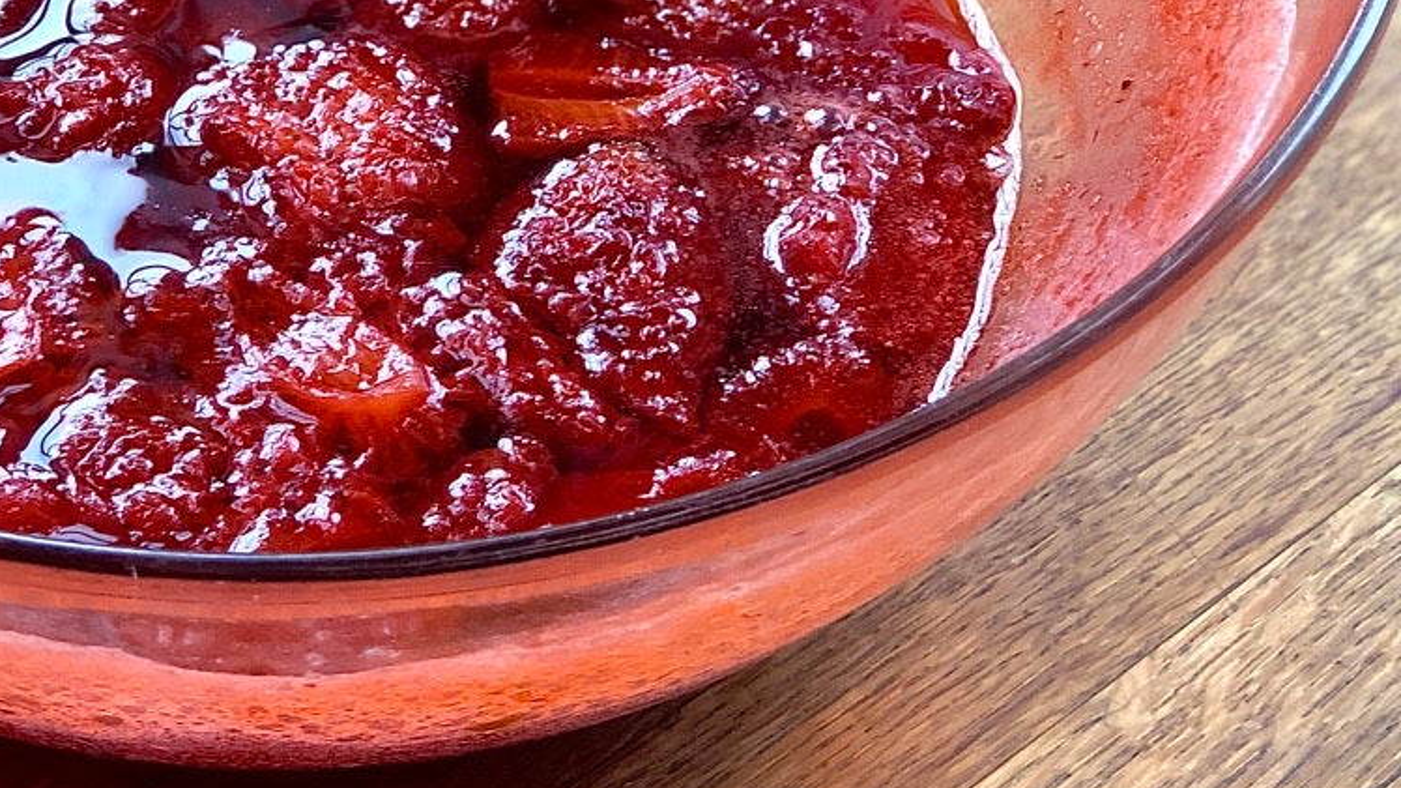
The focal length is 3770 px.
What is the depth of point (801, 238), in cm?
34.1
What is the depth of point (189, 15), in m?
0.364
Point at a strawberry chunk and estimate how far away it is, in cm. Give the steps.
Pixel: (623, 277)
Endpoints: (563, 160), (694, 422)
Size in pixels = sqrt((694 - 563)^2 + (422 - 160)^2) = 293 px
Physical size ≈ 2.6 cm
Distance = focal length * physical size / size in pixels = 3770 * 2.6 / 293 = 33.5 cm
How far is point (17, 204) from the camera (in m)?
0.343
